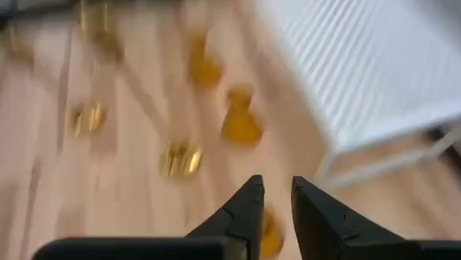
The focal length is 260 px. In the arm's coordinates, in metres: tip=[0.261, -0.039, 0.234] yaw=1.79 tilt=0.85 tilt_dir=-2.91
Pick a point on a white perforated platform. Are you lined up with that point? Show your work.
White perforated platform: pixel (391, 82)
Going straight down, the gripper lands at: (265, 249)
Gap right in the picture ≈ 0.145 m
Gap up in the picture ≈ 0.164 m
Picture right, in the arm's axes = (cos(yaw), sin(yaw)) = (cos(1.79), sin(1.79)) = (-0.217, 0.976)
Picture up, in the arm's axes = (-sin(yaw), cos(yaw)) = (-0.976, -0.217)
Move = gap right × picture right + gap up × picture up = 0.145 × (-0.217, 0.976) + 0.164 × (-0.976, -0.217) = (-0.192, 0.106) m
New position = tip + move = (0.261, -0.039) + (-0.192, 0.106) = (0.069, 0.067) m
Length of the move = √((-0.192)² + 0.106²) = 0.219 m
Lined up (within 0.02 m)? 0.219 ≥ 0.02, so no
